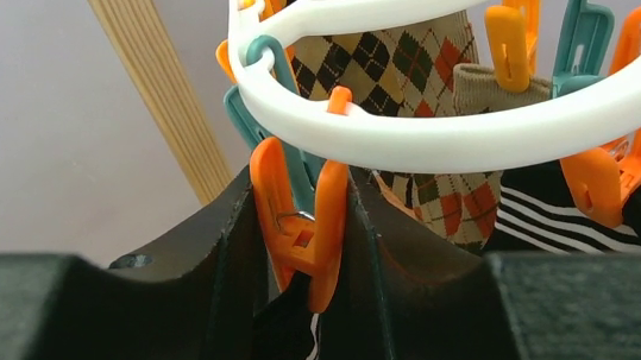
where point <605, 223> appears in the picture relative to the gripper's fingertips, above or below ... below
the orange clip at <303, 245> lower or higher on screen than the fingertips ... lower
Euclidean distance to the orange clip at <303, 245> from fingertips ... 0.029 m
